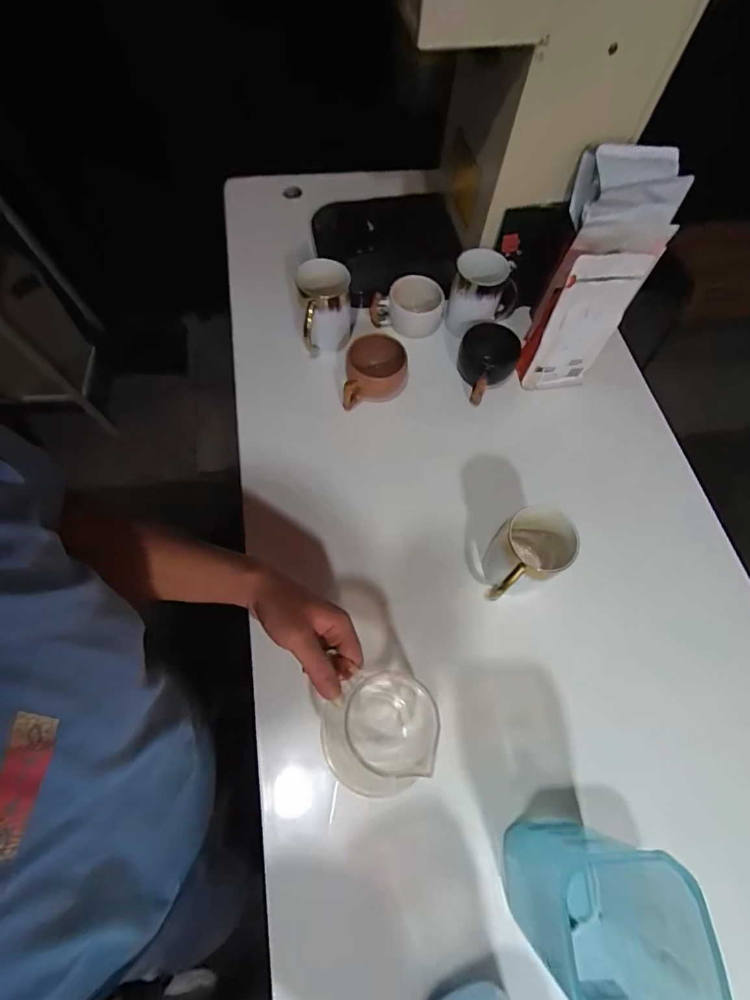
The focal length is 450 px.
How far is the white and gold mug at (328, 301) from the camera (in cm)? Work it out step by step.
Endpoints: (319, 258), (332, 354)
Actual size ~ 13.7 cm
Size in the image = sqrt((332 - 319)**2 + (354 - 258)**2) = 97 px
Depth = focal length * actual size / size in the image = 450 * 13.7 / 97 = 63.6 cm
